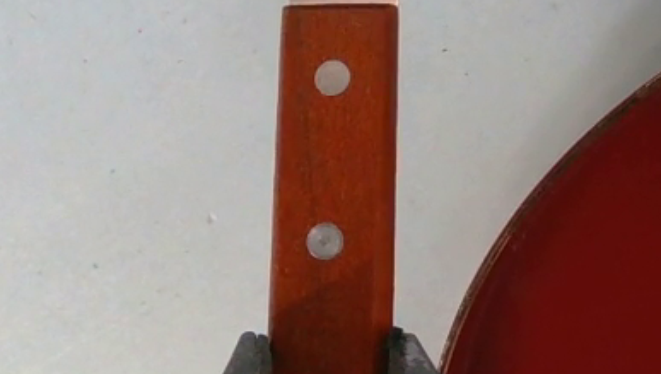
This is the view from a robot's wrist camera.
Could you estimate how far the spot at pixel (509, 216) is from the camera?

About 23.2 cm.

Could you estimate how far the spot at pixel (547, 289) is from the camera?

About 23.1 cm.

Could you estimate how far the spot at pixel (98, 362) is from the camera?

About 27.2 cm.

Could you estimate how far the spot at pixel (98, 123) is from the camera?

About 24.9 cm.

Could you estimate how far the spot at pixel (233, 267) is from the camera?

About 25.3 cm.

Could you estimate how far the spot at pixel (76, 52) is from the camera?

About 24.5 cm.

